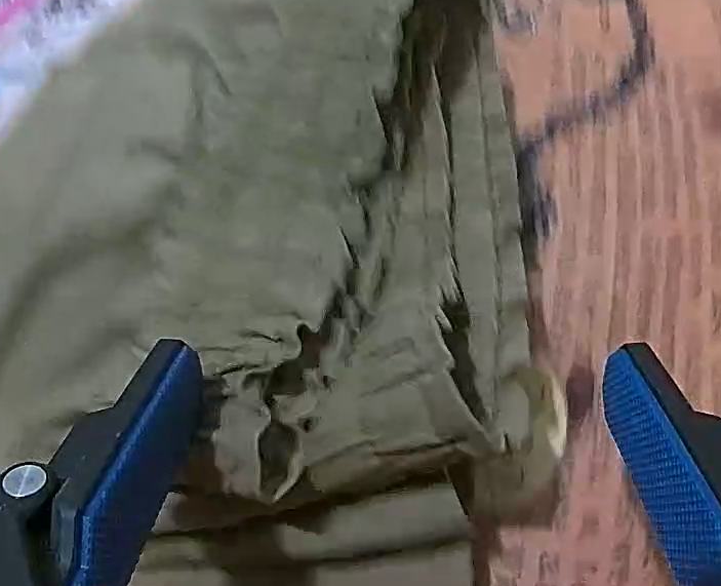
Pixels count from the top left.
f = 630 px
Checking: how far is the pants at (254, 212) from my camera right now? 5.8 in
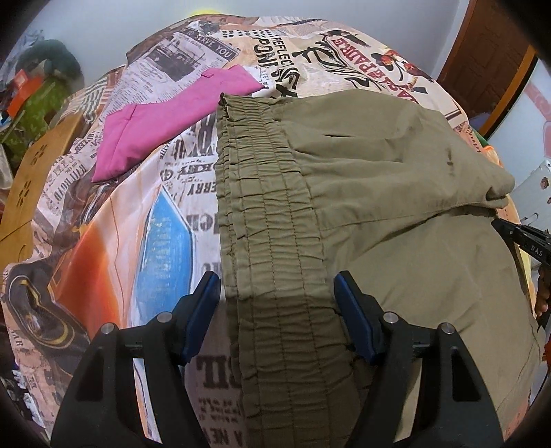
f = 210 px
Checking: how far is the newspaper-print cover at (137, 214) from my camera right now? 6.3 in
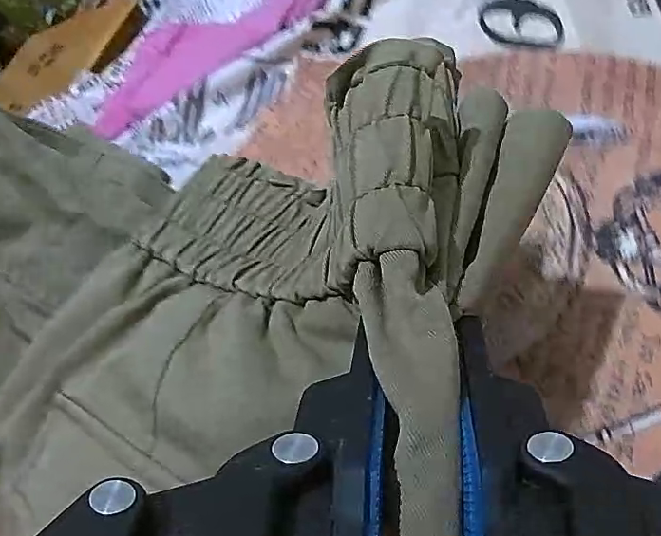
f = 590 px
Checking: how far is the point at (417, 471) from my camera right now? 3.7 in
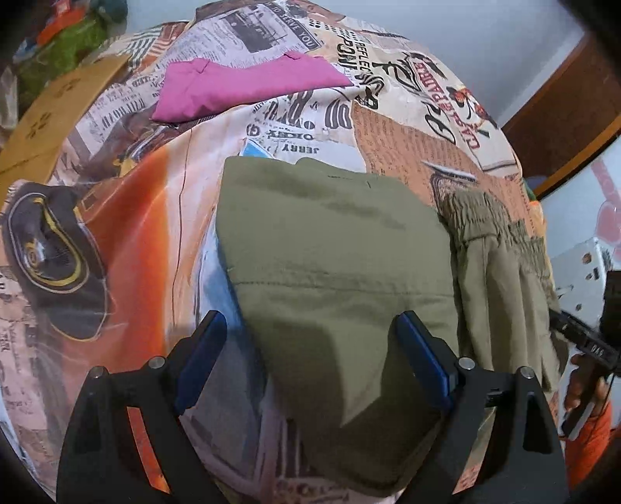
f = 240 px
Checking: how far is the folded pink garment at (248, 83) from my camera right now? 9.1 in
